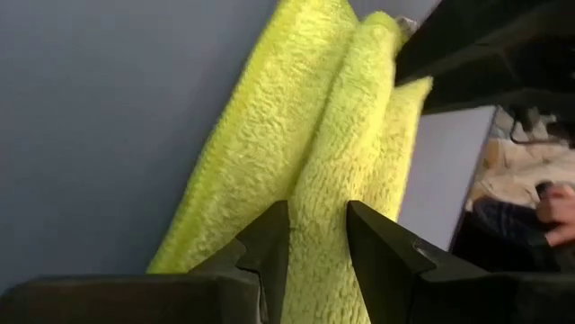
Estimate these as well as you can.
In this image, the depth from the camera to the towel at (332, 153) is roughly 104 mm.
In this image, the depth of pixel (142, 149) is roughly 85 mm.
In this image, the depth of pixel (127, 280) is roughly 35 mm.
